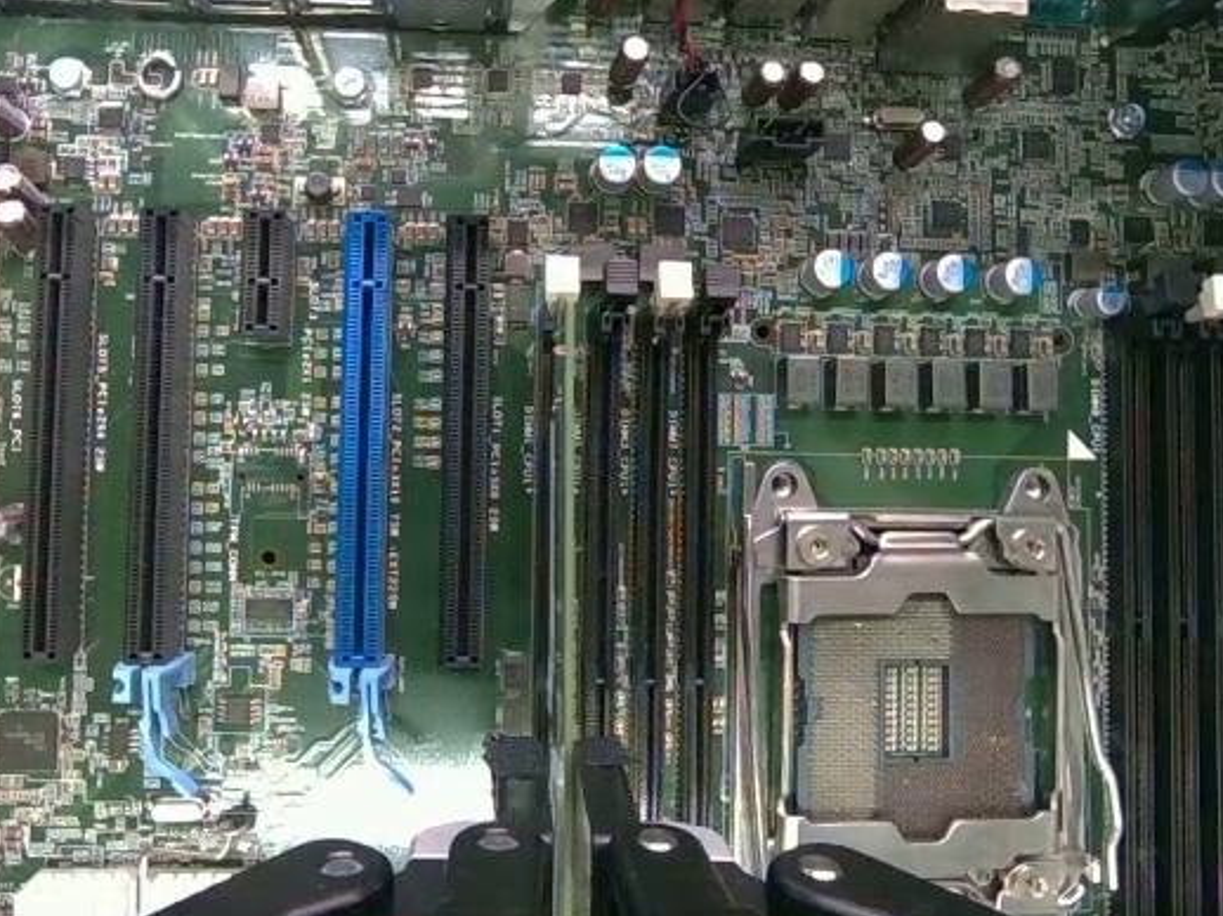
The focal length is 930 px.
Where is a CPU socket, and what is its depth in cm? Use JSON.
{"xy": [917, 692], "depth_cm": 19.7}
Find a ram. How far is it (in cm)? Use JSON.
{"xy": [565, 532], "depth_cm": 19.5}
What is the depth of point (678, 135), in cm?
20.2
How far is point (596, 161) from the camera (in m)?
0.195
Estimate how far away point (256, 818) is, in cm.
19.0
